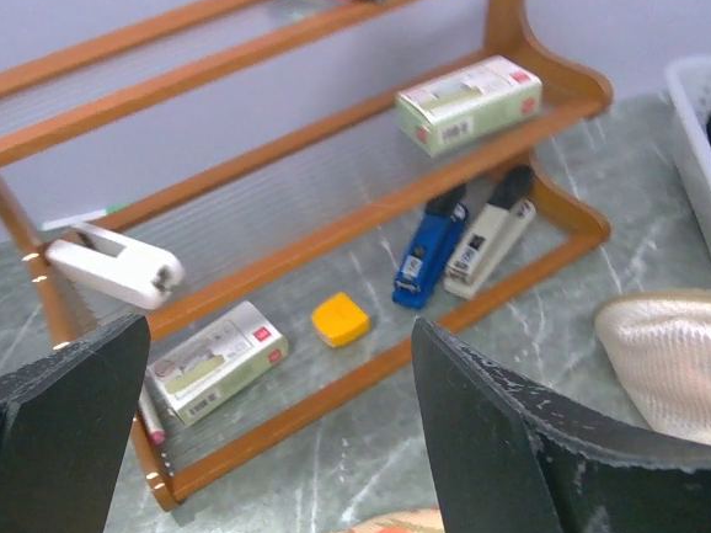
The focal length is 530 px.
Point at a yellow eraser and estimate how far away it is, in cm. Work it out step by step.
Pixel: (340, 318)
Edge pixels: (322, 304), (356, 338)
Span in pixels = √((356 − 322)² + (338 − 304)²) = 48 px
True span ≈ 4.5 cm
Depth = focal length × true span / span in pixels = 530 × 4.5 / 48 = 49.7 cm
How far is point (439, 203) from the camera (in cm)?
53.3
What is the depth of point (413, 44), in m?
0.63
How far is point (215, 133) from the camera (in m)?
0.67
